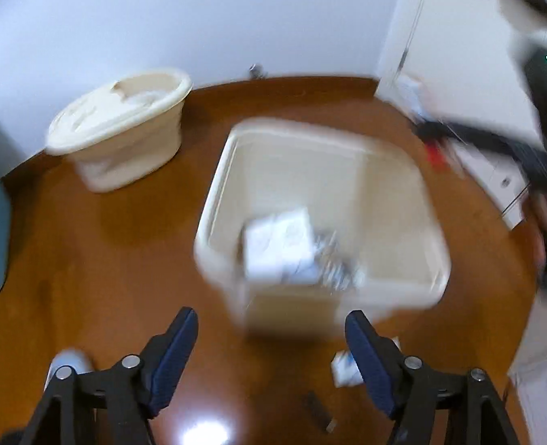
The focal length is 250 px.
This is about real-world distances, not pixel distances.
The distance of the spot at column 219, row 182 from the spot at column 151, row 374 is about 224 mm.
The spot at column 118, row 199 and the spot at column 93, row 298 are 255 mm apart.
The camera sees the spot at column 115, row 279 at a depth of 403 mm.
As the crow flies, the spot at column 115, row 279 to the spot at column 112, row 335 is 112 mm.
